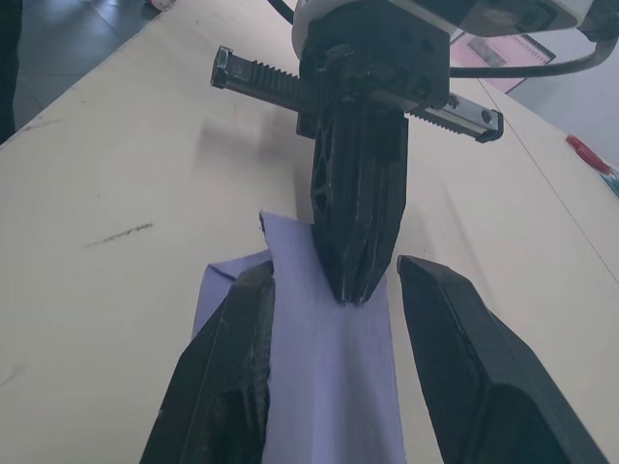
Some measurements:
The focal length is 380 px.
nearer item, the spot at pixel (x=391, y=354) vs the spot at pixel (x=10, y=249) ... The spot at pixel (x=10, y=249)
the spot at pixel (x=263, y=422) camera distance ... 6.8 centimetres
the spot at pixel (x=186, y=422) depth estimate ... 5.5 centimetres
sensor-to-spot at pixel (x=331, y=445) distance ... 10.5 centimetres
the spot at pixel (x=87, y=292) depth ... 9.8 centimetres
